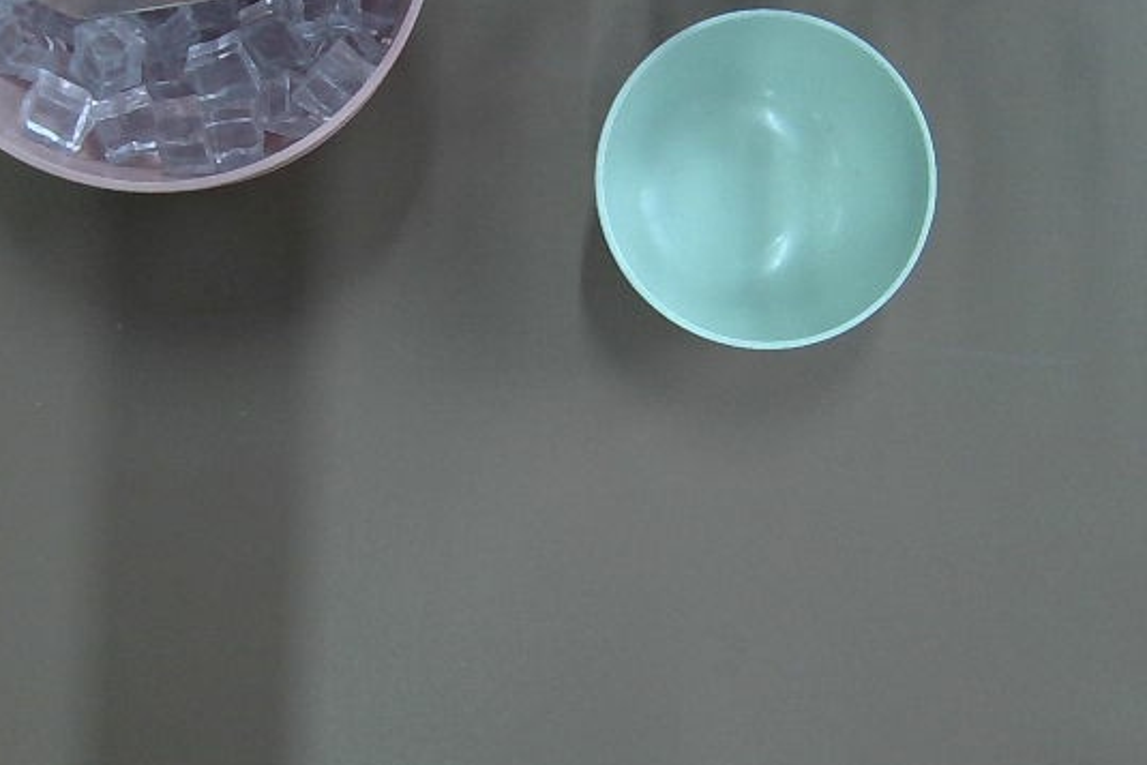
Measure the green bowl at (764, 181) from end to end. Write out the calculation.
True size ≈ 13.7 cm
Edge pixels: (646, 301), (887, 60)
Size in the image = √((887 − 646)² + (301 − 60)²) = 341 px
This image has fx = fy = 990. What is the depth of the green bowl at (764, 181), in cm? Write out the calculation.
Depth = focal length × true size ÷ size in the image = 990 × 13.7 ÷ 341 = 39.8 cm
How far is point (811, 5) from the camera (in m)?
0.453
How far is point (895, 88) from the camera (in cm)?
39.8
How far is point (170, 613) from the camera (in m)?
0.438
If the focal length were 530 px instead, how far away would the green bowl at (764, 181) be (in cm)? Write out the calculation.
Depth = focal length × true size ÷ size in the image = 530 × 13.7 ÷ 341 = 21.3 cm
